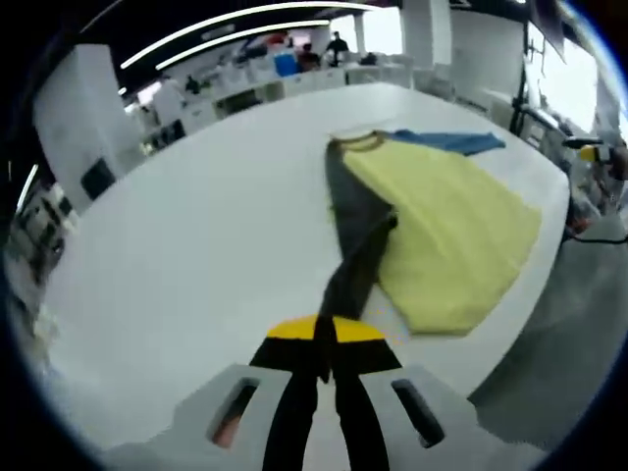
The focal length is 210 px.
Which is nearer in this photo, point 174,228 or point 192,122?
point 174,228

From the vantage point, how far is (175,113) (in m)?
1.527

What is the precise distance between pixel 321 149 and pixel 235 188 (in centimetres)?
20.7

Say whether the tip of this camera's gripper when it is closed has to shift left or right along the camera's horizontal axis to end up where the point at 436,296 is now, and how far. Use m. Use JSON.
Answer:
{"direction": "right", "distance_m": 0.131}

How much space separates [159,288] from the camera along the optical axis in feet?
0.804

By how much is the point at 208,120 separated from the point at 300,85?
1074mm

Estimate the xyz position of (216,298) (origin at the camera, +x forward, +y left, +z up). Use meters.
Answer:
(0.233, 0.136, -0.089)

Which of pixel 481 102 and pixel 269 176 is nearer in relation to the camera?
pixel 269 176

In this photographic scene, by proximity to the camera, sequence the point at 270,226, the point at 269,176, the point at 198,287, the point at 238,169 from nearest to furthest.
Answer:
1. the point at 198,287
2. the point at 270,226
3. the point at 269,176
4. the point at 238,169

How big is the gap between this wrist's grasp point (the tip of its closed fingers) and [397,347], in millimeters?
116

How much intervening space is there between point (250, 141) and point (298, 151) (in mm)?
193

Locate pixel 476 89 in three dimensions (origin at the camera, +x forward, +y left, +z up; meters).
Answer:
(2.857, -3.398, 3.093)

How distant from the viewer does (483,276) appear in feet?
0.674

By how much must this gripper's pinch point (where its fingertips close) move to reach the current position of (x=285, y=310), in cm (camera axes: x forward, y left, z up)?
(9.4, 4.0, -4.0)

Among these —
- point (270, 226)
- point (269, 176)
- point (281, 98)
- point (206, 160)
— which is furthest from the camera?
point (281, 98)

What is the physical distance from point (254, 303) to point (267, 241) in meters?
0.092

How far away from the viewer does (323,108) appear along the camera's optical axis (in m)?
0.682

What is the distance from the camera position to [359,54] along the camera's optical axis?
283.7 cm

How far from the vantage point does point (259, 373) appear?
2.39 inches

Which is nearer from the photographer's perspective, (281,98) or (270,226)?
(270,226)

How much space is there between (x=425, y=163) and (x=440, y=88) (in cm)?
329.8

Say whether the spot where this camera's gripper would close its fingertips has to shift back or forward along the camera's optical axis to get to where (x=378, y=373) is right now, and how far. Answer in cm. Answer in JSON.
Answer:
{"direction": "back", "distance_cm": 6.3}

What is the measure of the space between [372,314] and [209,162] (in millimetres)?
548

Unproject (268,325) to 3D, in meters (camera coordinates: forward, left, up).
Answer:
(0.207, 0.060, -0.105)

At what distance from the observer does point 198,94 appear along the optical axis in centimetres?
365.9

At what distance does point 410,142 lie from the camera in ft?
1.427

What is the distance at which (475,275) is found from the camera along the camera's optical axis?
8.23 inches
